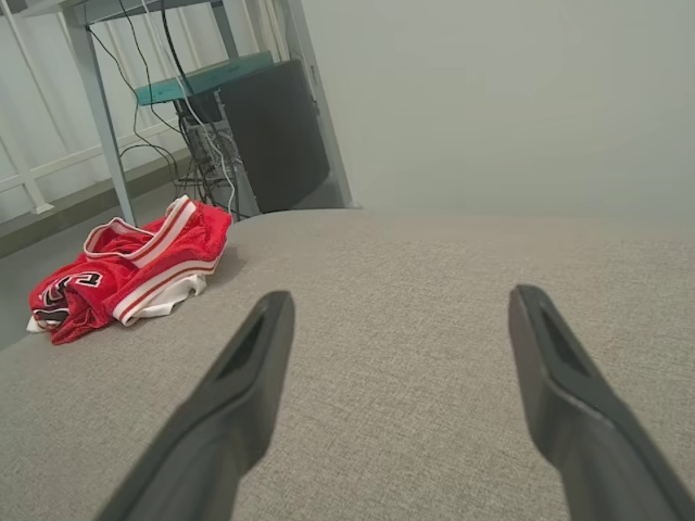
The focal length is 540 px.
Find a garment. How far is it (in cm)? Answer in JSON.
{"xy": [141, 266], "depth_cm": 49.7}
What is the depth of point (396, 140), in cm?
92.5
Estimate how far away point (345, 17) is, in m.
0.860
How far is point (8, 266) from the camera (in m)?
2.059
